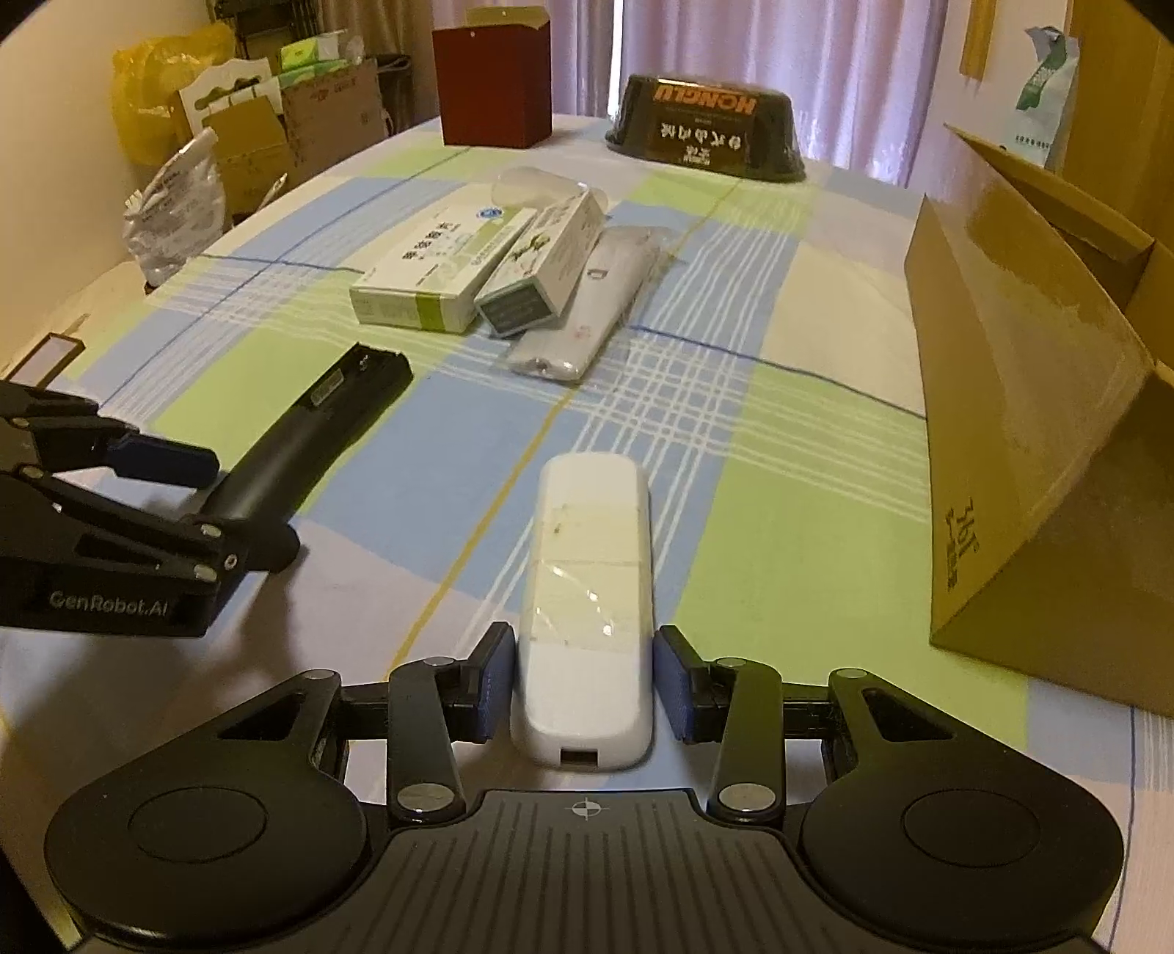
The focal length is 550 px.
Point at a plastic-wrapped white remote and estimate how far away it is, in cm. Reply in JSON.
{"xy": [585, 634], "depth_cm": 13.9}
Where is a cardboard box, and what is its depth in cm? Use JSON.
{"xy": [491, 61], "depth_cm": 40.8}
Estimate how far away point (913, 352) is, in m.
0.279
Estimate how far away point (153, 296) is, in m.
0.337
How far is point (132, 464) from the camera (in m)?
0.160
